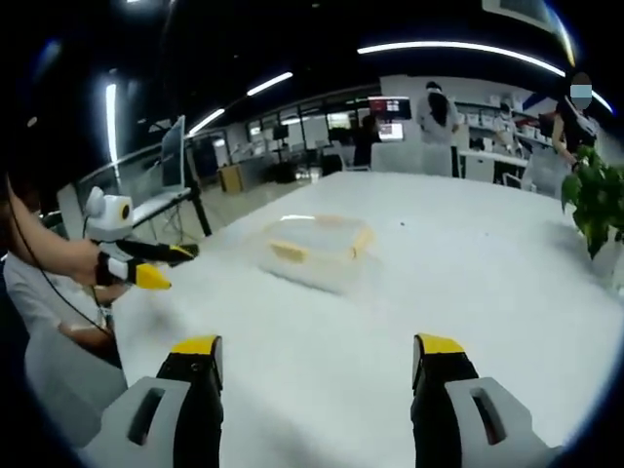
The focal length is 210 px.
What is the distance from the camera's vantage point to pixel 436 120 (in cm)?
178.3

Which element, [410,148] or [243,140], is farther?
[243,140]

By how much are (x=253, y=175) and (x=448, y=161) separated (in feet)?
14.623

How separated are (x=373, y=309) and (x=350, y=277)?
78mm

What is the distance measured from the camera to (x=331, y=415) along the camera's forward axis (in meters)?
0.141

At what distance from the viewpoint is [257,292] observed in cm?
32.1

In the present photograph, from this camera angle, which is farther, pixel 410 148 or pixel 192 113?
pixel 192 113

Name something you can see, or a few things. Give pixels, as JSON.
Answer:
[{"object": "clear container", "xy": [317, 249]}]

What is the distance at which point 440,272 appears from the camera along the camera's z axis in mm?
288

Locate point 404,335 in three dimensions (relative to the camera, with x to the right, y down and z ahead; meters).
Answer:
(0.104, 0.113, 0.208)

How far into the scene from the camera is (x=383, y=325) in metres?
0.229

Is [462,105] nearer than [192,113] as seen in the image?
Yes

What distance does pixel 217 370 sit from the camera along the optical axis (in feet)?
0.265

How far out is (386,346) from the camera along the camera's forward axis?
0.202m

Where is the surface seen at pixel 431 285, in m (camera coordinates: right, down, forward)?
(0.173, 0.068, 0.269)

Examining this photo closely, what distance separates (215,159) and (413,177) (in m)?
5.444

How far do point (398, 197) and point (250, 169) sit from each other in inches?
178.42

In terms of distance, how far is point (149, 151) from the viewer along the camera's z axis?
11.865 feet
